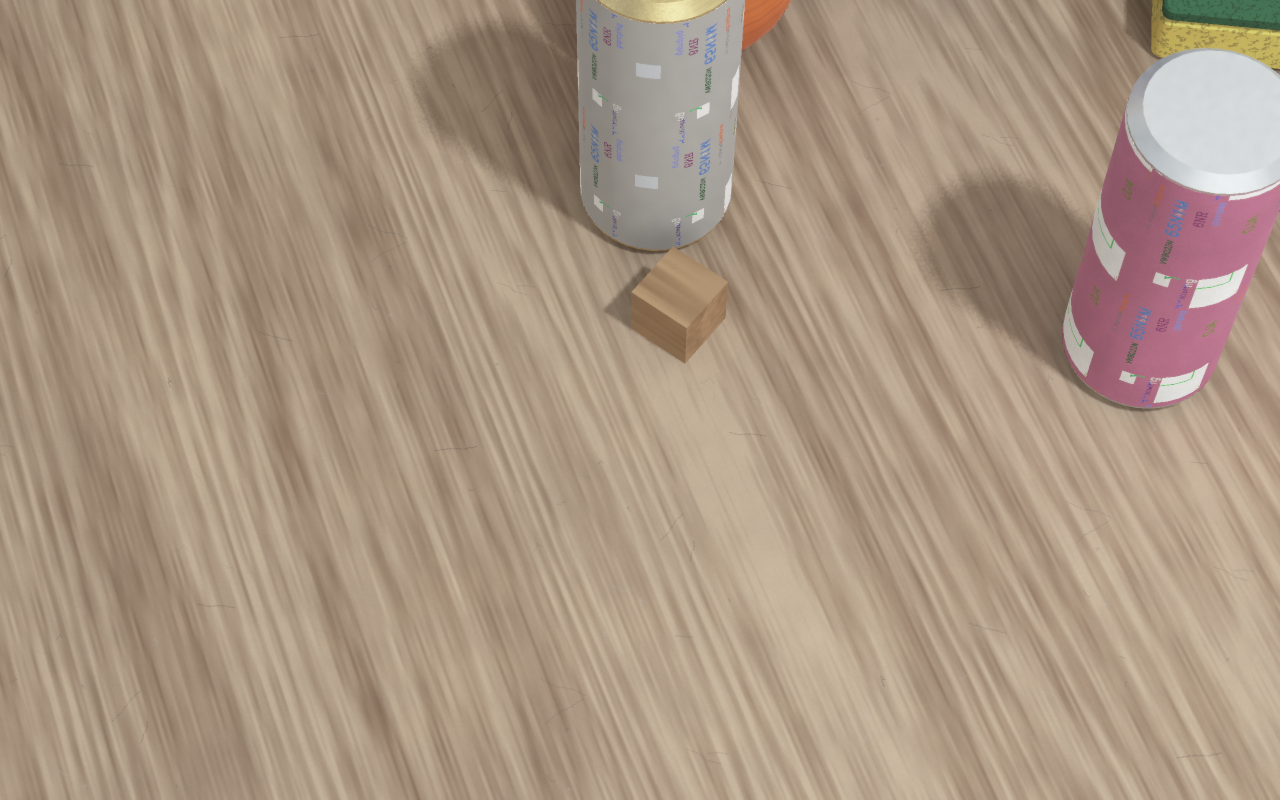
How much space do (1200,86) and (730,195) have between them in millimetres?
189

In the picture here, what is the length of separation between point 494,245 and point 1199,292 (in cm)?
24.4

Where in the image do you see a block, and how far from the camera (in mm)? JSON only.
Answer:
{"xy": [679, 304], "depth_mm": 837}

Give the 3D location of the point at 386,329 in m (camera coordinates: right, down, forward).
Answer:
(-0.086, -0.024, 0.858)

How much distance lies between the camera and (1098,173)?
89.2cm

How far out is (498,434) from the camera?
2.750ft

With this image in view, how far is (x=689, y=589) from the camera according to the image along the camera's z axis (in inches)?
31.91

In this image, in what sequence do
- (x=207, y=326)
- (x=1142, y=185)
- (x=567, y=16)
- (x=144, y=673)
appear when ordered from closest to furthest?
(x=1142, y=185) → (x=144, y=673) → (x=207, y=326) → (x=567, y=16)

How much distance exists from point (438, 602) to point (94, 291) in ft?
0.556

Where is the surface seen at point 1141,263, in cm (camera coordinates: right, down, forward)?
(15.4, -4.2, 77.3)

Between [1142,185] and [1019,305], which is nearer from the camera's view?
[1142,185]

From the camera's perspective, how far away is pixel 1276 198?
74.5 cm

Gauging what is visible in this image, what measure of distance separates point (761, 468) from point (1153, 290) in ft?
0.464

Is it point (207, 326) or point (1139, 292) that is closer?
point (1139, 292)

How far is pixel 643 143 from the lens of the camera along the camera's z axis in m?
0.816

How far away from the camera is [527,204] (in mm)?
884

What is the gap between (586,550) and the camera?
2.681ft

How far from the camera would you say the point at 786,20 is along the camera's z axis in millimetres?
925
